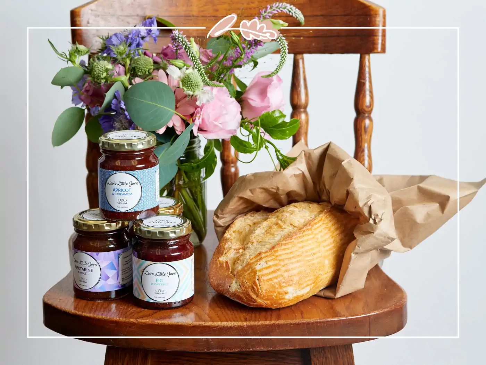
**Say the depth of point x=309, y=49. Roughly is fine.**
1.13 meters.

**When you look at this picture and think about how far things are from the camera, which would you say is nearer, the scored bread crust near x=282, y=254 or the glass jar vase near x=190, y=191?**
The scored bread crust.

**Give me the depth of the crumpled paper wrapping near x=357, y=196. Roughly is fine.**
0.87 meters.

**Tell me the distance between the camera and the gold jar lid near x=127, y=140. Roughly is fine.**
0.84 meters.

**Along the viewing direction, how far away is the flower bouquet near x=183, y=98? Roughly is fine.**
0.92 meters.

